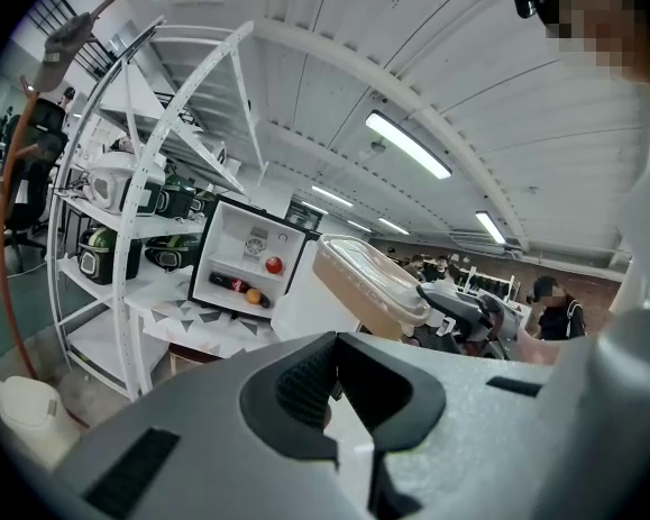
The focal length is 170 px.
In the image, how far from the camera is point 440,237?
4134mm

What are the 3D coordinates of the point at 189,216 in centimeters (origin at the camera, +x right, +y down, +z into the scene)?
(-95.8, -29.5, 99.3)

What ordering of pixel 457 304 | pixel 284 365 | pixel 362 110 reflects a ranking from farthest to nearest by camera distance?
pixel 362 110, pixel 457 304, pixel 284 365

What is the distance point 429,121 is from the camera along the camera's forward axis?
3.765 feet

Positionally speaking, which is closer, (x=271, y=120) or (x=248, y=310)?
(x=248, y=310)

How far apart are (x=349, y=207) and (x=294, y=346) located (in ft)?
15.104

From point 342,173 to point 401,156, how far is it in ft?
4.946

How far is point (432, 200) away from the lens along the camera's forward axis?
2983mm

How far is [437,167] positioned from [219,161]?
2.210 m

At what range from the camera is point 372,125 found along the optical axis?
137.5 centimetres

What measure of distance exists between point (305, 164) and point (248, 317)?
3824 millimetres

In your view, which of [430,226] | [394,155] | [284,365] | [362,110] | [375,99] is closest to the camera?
[284,365]

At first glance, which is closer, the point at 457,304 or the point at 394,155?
the point at 457,304

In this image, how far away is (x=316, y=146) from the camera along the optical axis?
9.103ft

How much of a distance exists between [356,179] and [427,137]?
1968 mm

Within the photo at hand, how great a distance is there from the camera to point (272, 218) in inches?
25.77

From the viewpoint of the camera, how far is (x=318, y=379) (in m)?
0.087

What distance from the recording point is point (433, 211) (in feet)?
11.262

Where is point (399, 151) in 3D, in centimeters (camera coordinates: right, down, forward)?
(107.6, -158.7, 206.6)

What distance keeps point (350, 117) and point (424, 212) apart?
2805 mm

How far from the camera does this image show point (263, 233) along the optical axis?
84.6 centimetres

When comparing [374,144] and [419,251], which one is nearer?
[374,144]

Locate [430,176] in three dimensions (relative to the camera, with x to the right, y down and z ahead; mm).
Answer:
(1717, -1346, 2292)
